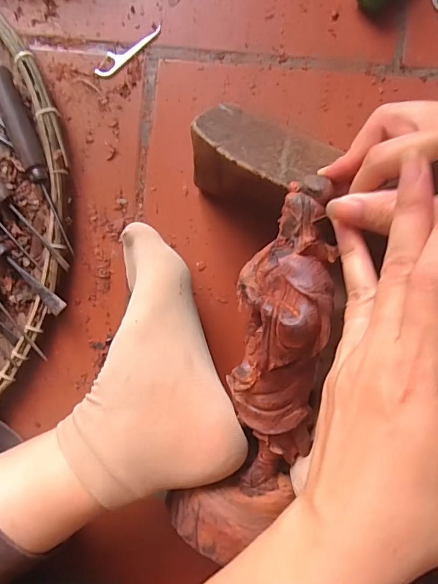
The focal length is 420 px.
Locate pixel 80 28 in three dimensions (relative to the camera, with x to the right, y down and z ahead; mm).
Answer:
(-128, -244, 393)

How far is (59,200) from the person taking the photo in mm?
376

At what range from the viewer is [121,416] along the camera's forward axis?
0.904 ft

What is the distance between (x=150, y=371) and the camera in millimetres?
287

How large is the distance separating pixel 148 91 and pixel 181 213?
116 mm

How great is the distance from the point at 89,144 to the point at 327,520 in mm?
360

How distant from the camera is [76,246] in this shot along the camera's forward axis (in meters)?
0.40

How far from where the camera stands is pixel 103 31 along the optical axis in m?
0.39

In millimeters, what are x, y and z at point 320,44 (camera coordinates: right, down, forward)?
(93, -226, 387)

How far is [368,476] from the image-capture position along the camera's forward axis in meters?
0.17

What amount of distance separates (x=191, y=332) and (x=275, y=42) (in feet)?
0.91

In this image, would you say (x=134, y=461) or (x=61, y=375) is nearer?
(x=134, y=461)

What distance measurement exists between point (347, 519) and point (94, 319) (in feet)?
0.96

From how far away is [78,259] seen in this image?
397 millimetres

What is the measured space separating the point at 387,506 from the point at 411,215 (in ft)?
0.39

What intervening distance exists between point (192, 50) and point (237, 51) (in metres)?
0.04

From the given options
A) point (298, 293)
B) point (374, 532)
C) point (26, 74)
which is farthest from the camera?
point (26, 74)

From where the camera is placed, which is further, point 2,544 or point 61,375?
point 61,375

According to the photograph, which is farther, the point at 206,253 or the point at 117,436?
the point at 206,253

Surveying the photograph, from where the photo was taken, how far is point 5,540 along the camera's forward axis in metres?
0.28

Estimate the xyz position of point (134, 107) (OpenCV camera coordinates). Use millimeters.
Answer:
(-78, -171, 393)

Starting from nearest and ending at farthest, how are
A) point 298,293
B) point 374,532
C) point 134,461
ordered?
point 374,532
point 298,293
point 134,461

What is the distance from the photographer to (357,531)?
165mm
